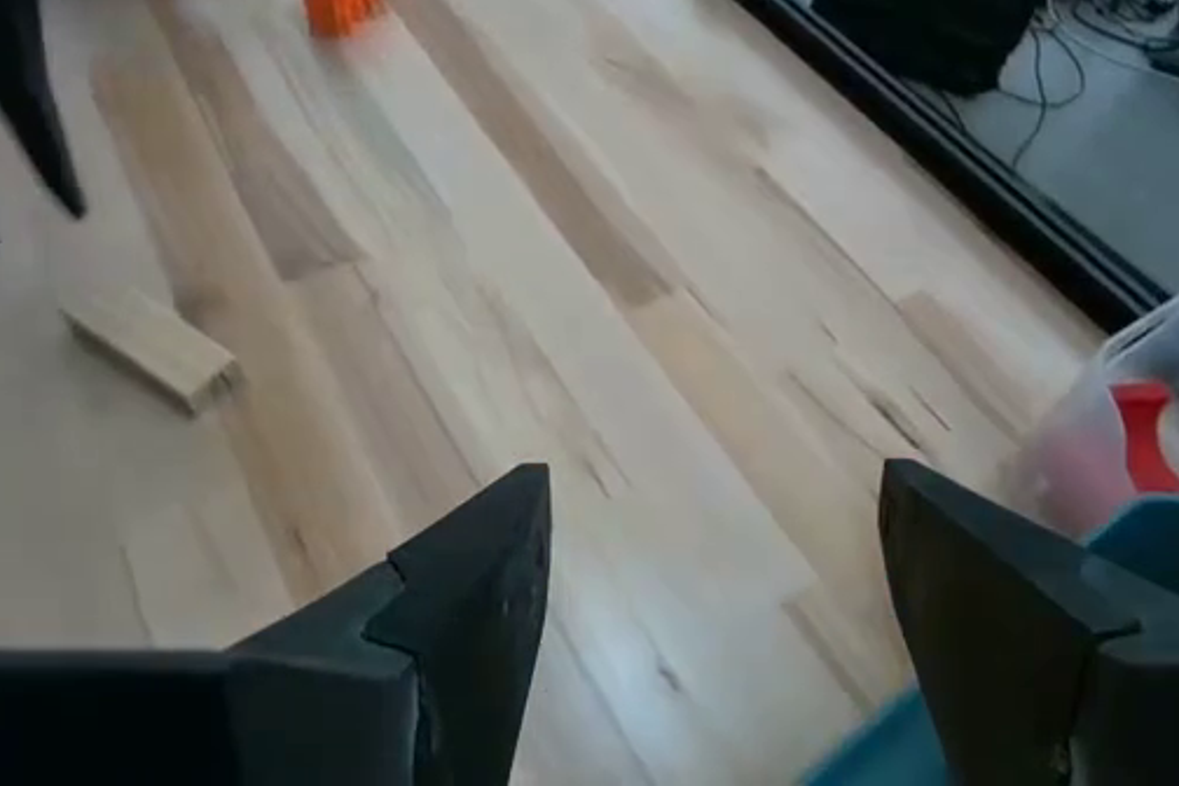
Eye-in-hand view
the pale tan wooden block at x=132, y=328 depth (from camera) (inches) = 12
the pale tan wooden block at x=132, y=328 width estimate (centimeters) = 3
